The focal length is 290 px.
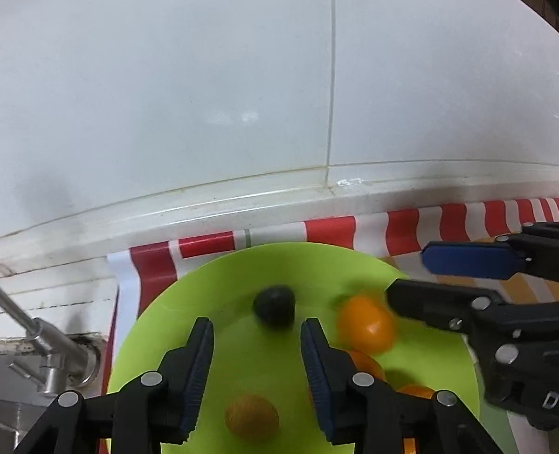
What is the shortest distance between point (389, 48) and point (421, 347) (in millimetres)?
194

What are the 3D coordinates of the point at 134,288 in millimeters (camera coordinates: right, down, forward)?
(-114, 47, 201)

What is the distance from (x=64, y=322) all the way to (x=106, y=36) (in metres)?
0.213

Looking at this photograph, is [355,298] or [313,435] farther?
[355,298]

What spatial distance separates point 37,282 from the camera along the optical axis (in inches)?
7.45

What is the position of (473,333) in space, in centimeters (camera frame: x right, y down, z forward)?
(6.4, 3.2, 7.2)

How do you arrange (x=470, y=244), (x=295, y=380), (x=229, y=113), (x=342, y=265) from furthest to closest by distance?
(x=342, y=265), (x=229, y=113), (x=295, y=380), (x=470, y=244)

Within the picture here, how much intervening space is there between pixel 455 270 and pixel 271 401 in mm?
123

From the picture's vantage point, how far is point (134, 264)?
196 mm

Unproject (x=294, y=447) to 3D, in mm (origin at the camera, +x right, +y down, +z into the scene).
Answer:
(11, 115, 119)

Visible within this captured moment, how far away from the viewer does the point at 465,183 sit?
0.777 ft

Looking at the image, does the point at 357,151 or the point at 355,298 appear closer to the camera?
the point at 355,298

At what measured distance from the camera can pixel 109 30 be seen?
0.111 m

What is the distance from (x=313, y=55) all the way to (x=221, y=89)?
0.060 m

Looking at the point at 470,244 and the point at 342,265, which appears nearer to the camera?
the point at 470,244

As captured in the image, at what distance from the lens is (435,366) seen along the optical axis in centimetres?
14.1

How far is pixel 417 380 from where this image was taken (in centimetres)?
13.9

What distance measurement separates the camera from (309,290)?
188 mm

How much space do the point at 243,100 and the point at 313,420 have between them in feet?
0.625

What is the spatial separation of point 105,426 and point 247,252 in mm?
152

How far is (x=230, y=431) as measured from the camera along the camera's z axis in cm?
12.4

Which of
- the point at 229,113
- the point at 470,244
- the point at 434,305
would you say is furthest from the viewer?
the point at 229,113

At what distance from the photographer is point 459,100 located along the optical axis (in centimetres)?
18.9
